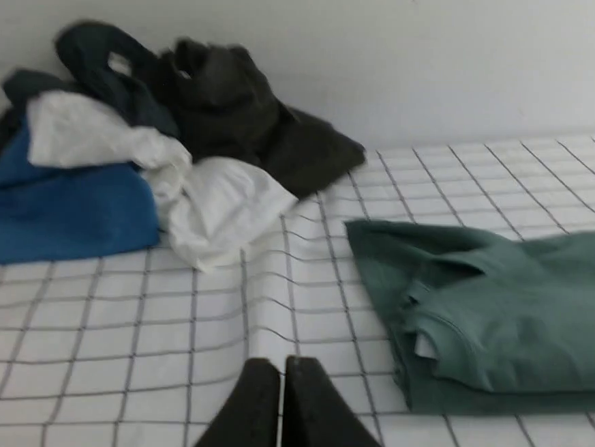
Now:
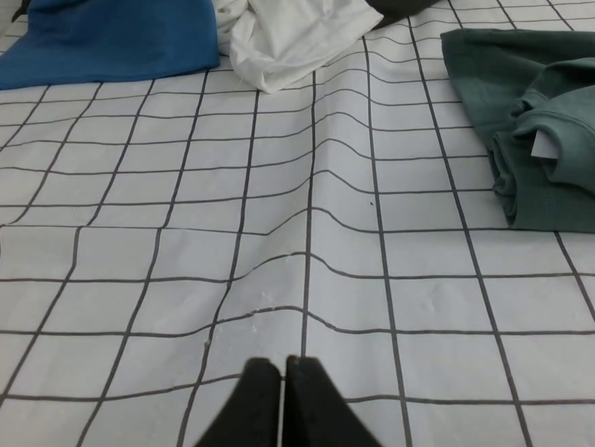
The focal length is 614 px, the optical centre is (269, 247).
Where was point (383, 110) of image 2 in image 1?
[302, 290]
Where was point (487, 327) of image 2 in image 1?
out of view
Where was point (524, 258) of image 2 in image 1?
[418, 439]
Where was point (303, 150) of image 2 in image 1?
[237, 334]
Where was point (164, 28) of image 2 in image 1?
[112, 213]
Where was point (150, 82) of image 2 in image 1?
[98, 260]
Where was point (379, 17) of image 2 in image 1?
[294, 199]
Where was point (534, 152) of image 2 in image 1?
[418, 351]
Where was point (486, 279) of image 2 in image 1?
out of view
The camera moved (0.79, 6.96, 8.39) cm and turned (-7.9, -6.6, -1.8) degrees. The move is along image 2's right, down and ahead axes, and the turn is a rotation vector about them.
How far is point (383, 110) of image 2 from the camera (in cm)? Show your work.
In image 1: (302, 290)
Lens distortion: small
With the camera's turn undone = (302, 290) rotated by (7.9, 6.6, 1.8) degrees = (374, 207)
Parallax in y = 207 - 110 = 97 px
Pixels from centre = 207 - 247 = -40 px
Depth = (focal length · move down - pixels from centre · move ahead) / parallax = (614 · 6.96 - (-40) · 8.39) / 97 = (4273.44 - (-335.6)) / 97 = 4609.04 / 97 = 47.5 cm
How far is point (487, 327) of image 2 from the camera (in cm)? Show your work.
In image 1: out of view, so can't triangulate
Depth ≈ 29.5 cm
